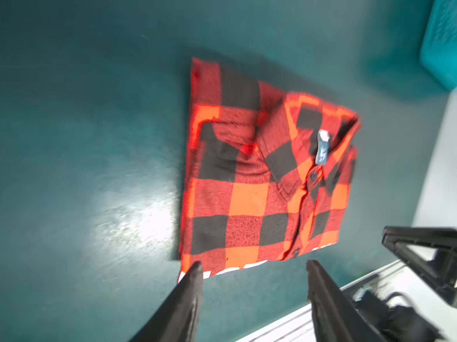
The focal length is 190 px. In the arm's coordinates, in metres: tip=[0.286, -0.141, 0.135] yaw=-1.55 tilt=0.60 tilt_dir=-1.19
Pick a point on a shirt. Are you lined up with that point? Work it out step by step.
Shirt: at (264, 203)
Spot straight below the gripper: (196, 202)
Offset right in the picture ≈ 0.070 m
Offset up in the picture ≈ -0.015 m
Picture right, in the arm's axes = (cos(yaw), sin(yaw)) = (cos(-1.55), sin(-1.55)) = (0.021, -1.000)
Picture up, in the arm's axes = (-sin(yaw), cos(yaw)) = (1.000, 0.021)
Move = offset right × picture right + offset up × picture up = 0.070 × (0.021, -1.000) + (-0.015) × (1.000, 0.021) = (-0.014, -0.070) m
Goal = tip + move = (0.286, -0.141) + (-0.014, -0.070) = (0.272, -0.211) m
Length of the move = √((-0.014)² + (-0.070)²) = 0.071 m
Lined up (within 0.02 m)? 0.071 ≥ 0.02, so no
